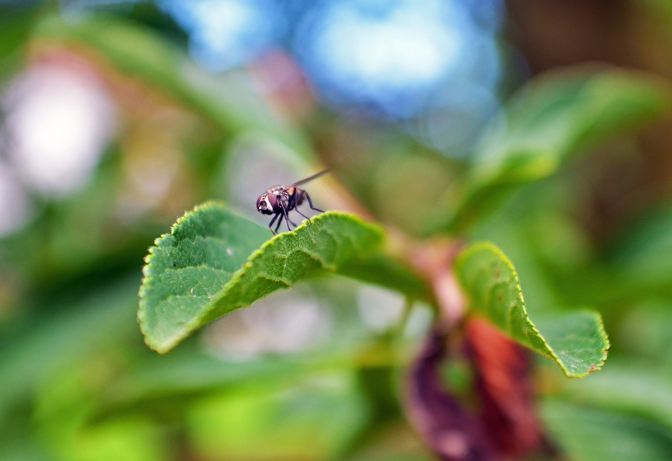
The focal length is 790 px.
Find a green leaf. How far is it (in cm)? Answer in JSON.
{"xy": [279, 263], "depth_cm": 5.9}
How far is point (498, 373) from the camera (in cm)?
8.1
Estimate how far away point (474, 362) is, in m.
0.08
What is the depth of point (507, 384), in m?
0.08
